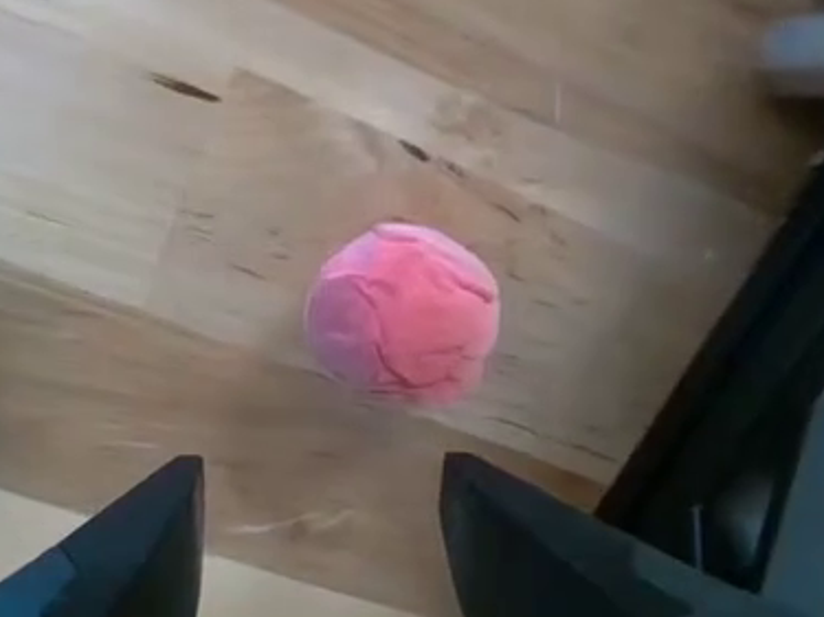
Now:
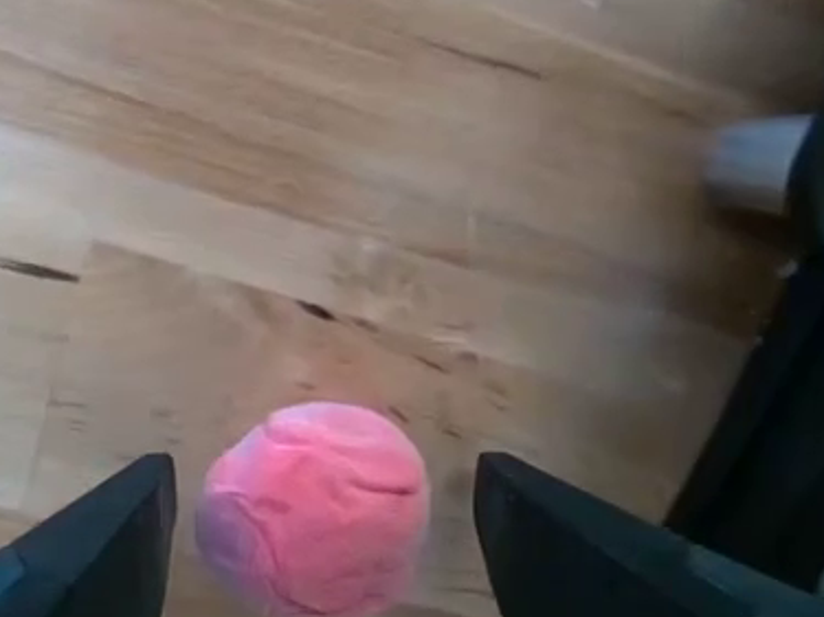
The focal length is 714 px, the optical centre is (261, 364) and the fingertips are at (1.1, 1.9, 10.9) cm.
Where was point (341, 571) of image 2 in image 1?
[434, 348]
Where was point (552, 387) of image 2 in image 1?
[606, 245]
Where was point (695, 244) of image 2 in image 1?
[743, 129]
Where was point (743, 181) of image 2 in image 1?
[795, 64]
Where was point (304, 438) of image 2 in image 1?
[411, 237]
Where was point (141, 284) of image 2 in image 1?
[272, 111]
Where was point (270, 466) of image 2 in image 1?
[383, 256]
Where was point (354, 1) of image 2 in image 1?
out of view
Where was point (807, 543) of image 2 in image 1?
[805, 381]
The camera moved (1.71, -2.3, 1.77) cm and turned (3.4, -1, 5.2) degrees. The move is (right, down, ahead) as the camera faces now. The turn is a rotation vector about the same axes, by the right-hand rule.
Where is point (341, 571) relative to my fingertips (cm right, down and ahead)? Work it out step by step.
In image 1: (434, 348)
Lens distortion: small
Corrected for the turn = (434, 348) rotated by (-3.4, 1, -5.2) degrees = (447, 374)
Disparity in y = 374 - 571 = -197 px
Pixels from centre = 374 - 364 = 10 px
Depth = (focal length · move down - pixels from centre · move ahead) / disparity = (714 · (-2.3) - 10 · 1.77) / (-197) = (-1642.2 - 17.7) / (-197) = -1659.9 / (-197) = 8.4 cm
Right of the camera = (x - centre x) · depth / focal length = (341 - 261) · 8.4 / 714 = 0.9 cm
Down from the camera = (y - centre y) · depth / focal length = (571 - 364) · 8.4 / 714 = 2.4 cm
From the fingertips = (right, down, depth) - fingertips = (0.9, 2.4, 8.4) - (1.1, 1.9, 10.9) = (-0.2, 0.5, -2.5) cm
Is that point where the fingertips would close? maybe
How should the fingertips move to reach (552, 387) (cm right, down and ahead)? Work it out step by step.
In image 1: (606, 245)
Lens distortion: small
Corrected for the turn = (606, 245) rotated by (-3.4, 1, -5.2) degrees = (608, 256)
Disparity in y = 256 - 387 = -131 px
Pixels from centre = 256 - 364 = -108 px
Depth = (focal length · move down - pixels from centre · move ahead) / disparity = (714 · (-2.3) - (-108) · 1.77) / (-131) = (-1642.2 - (-191.16)) / (-131) = -1451.04 / (-131) = 11.1 cm
Right of the camera = (x - centre x) · depth / focal length = (552 - 261) · 11.1 / 714 = 4.5 cm
Down from the camera = (y - centre y) · depth / focal length = (387 - 364) · 11.1 / 714 = 0.4 cm
From the fingertips = (right, down, depth) - fingertips = (4.5, 0.4, 11.1) - (1.1, 1.9, 10.9) = (3.4, -1.5, 0.2) cm
Is that point where the fingertips would close? maybe
